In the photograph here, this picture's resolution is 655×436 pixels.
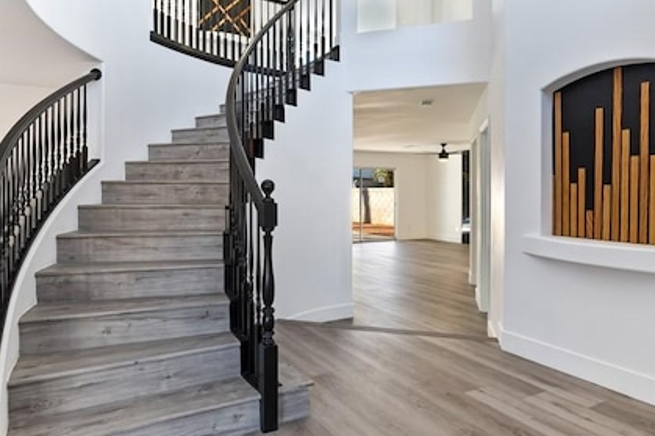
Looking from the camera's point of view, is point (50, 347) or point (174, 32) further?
point (174, 32)

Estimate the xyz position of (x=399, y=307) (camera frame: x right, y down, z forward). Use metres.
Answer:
(0.84, 1.04, 5.58)

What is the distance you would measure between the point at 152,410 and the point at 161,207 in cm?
165

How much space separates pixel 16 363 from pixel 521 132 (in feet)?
12.1

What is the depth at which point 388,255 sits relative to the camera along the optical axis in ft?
33.3

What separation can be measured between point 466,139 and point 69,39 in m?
7.79

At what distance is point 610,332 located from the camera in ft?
10.3

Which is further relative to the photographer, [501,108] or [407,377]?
[501,108]

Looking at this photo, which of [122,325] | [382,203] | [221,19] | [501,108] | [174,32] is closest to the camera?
[122,325]

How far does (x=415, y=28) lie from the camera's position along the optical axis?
472 centimetres

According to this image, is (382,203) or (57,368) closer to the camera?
(57,368)

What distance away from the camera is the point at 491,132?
14.5 ft

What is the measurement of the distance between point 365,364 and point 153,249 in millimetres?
1746

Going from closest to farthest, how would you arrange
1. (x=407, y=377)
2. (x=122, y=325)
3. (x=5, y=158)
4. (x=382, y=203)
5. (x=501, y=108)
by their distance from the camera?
(x=5, y=158) < (x=122, y=325) < (x=407, y=377) < (x=501, y=108) < (x=382, y=203)

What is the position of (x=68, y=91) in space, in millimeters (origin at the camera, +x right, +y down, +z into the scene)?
(-1982, -967, 3351)

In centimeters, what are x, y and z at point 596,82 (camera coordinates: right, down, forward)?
(185, -95, 325)

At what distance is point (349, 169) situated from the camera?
487 cm

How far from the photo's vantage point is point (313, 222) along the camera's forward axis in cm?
464

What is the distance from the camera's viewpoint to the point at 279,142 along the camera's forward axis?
14.3 feet

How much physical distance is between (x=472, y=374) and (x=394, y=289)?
128 inches

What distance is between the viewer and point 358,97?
17.2ft

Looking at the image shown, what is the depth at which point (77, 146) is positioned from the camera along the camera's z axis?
3.57 meters

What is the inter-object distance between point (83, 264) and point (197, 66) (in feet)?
8.73
